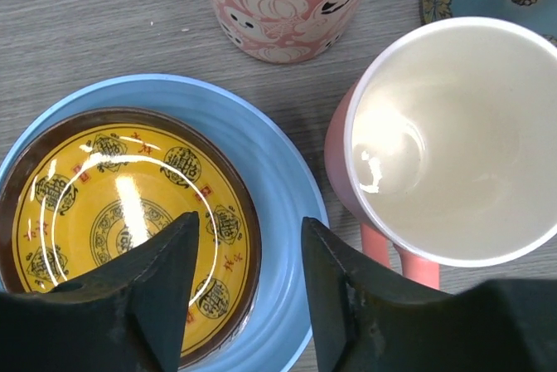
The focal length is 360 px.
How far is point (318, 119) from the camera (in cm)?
22.1
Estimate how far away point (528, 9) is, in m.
0.143
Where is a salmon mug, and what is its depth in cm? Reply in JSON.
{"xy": [461, 149], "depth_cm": 17.8}
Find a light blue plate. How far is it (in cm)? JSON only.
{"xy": [266, 349], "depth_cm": 20.5}
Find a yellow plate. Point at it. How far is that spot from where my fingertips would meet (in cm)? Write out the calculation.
Where the fingertips would meet: pixel (247, 224), depth ≈ 14.9 cm
Yellow plate: pixel (119, 169), depth ≈ 20.3 cm
Ahead = object depth - fingertip depth = 20.3 - 14.9 = 5.4 cm
Right of the fingertips ≈ -7.4 cm
Down from the fingertips ≈ -2.5 cm
Total distance = √(ahead² + right² + down²) = √(5.4² + (-7.4)² + (-2.5)²) = 9.5 cm
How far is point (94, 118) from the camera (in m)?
0.191
